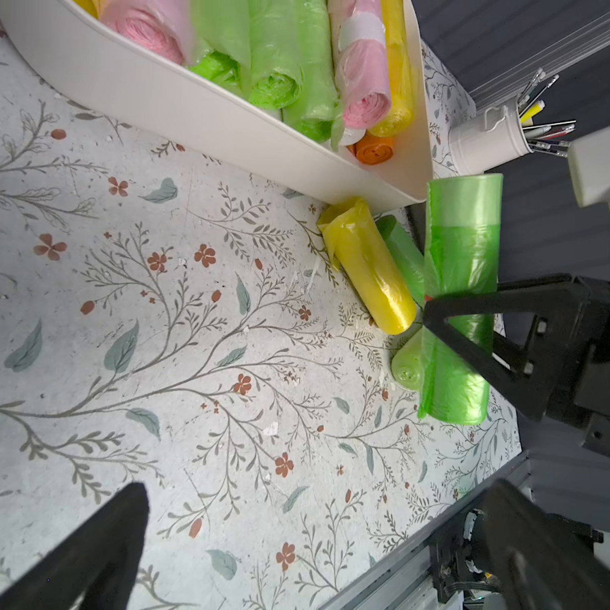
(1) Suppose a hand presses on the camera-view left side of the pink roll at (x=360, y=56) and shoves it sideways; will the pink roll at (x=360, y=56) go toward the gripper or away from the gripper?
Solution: Away from the gripper.
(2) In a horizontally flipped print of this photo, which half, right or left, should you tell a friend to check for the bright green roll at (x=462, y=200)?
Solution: Left.
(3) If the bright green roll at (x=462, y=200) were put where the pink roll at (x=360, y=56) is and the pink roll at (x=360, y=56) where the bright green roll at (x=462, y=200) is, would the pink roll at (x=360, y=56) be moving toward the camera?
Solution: Yes.
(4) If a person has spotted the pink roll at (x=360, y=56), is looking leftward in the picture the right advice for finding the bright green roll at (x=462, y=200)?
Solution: No.
